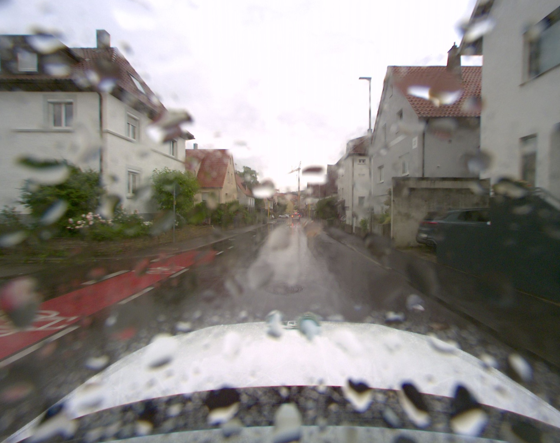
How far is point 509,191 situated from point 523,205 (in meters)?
0.37

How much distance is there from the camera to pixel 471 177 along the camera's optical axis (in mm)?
11103

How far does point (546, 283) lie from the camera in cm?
438

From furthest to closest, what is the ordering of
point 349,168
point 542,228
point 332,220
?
point 349,168, point 332,220, point 542,228

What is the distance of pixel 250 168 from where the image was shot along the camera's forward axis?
204 feet

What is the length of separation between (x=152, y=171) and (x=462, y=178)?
52.6 ft

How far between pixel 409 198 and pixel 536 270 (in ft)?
23.2

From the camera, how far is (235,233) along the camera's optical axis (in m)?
24.1

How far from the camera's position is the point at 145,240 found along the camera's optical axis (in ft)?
39.7

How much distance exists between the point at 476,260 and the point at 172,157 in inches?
725

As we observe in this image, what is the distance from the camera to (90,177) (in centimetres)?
1144

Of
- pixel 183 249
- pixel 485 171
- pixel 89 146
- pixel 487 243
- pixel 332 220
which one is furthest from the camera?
pixel 332 220

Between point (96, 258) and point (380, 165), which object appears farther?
point (380, 165)

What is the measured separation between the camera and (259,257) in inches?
397

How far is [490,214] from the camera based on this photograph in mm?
6589

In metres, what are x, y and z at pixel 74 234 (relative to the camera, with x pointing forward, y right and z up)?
(11.39, -8.03, -0.48)

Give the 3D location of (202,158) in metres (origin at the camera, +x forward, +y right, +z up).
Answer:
(34.73, -9.45, 7.58)

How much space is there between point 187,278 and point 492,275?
14574 mm

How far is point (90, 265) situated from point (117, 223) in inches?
72.7

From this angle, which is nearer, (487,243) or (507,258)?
(507,258)

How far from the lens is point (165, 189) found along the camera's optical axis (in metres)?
15.7

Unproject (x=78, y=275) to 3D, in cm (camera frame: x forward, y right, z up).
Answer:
(1034, -711, -188)

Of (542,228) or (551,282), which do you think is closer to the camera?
(551,282)
